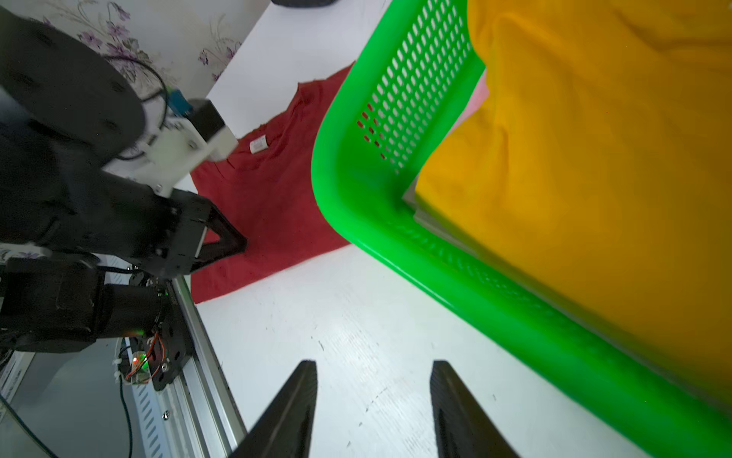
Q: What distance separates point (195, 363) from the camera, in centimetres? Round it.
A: I'd estimate 31 cm.
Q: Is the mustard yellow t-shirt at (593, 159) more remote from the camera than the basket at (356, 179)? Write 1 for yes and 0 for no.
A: 0
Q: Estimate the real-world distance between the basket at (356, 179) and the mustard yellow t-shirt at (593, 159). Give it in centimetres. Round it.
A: Around 14 cm, point to point.
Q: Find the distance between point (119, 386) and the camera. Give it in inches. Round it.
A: 14 in from the camera.
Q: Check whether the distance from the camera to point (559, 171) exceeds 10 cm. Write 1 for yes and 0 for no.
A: 1
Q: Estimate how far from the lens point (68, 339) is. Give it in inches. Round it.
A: 10 in or so.
